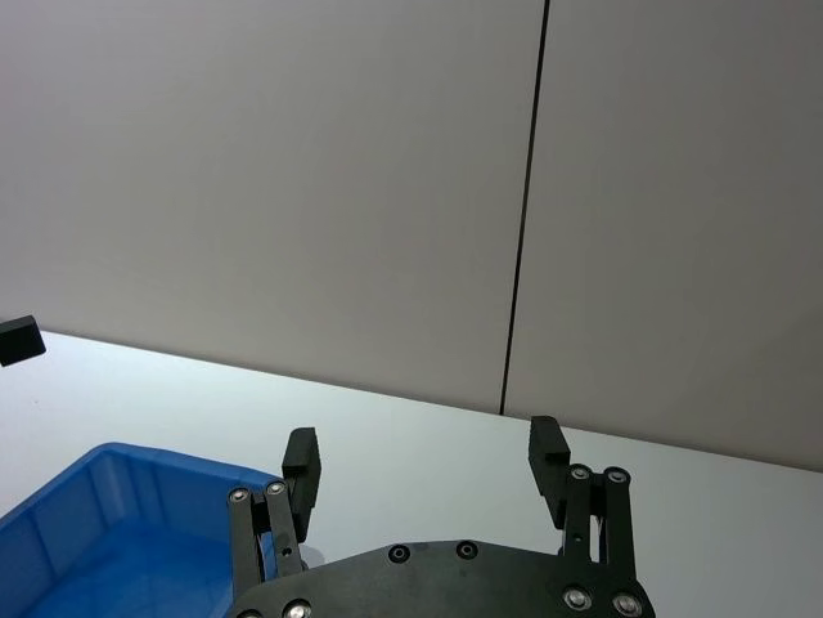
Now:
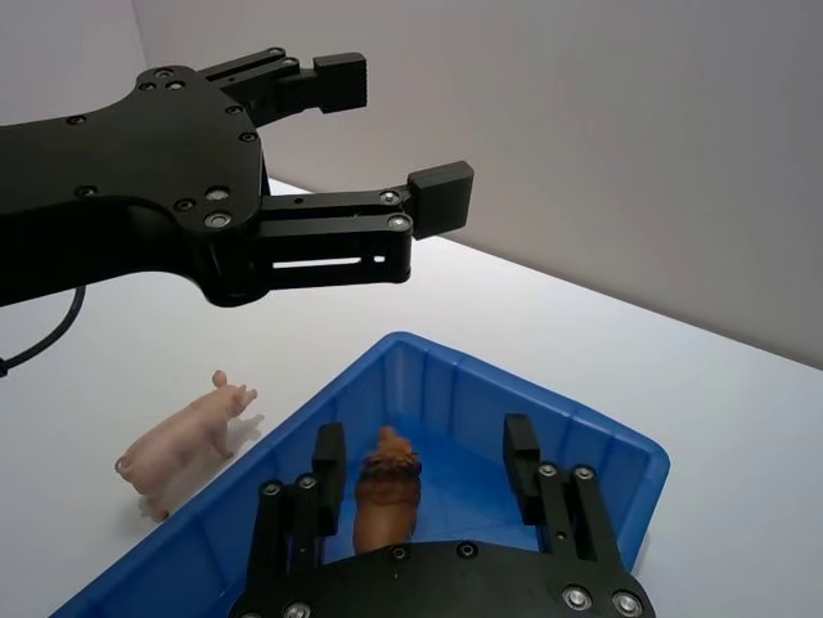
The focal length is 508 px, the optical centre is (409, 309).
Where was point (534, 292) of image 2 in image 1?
[266, 392]
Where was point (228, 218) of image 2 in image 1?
out of view
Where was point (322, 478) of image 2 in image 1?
on the gripper
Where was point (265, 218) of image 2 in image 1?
moved
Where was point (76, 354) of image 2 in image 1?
out of view
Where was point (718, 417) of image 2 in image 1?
[396, 461]
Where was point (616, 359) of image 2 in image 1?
[326, 433]
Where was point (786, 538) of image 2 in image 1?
[426, 536]
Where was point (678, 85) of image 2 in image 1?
[329, 224]
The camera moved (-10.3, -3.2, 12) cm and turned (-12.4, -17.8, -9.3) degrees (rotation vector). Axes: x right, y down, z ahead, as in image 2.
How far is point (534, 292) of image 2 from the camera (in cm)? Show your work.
In image 1: (266, 392)
Lens distortion: small
With the camera's turn undone = (266, 392) rotated by (12.4, 17.8, 9.3) degrees = (426, 269)
Parallax in x = 426 - 534 = -108 px
Pixels from centre = 426 - 409 = 17 px
Depth = (focal length * move right - pixels from centre * move ahead) / parallax = (508 * (-10.3) - 17 * 12) / (-108) = (-5232.4 - 204) / (-108) = -5436.4 / (-108) = 50.3 cm
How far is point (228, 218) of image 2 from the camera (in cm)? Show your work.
In image 1: out of view, so can't triangulate
Depth by eye ≈ 11.7 cm
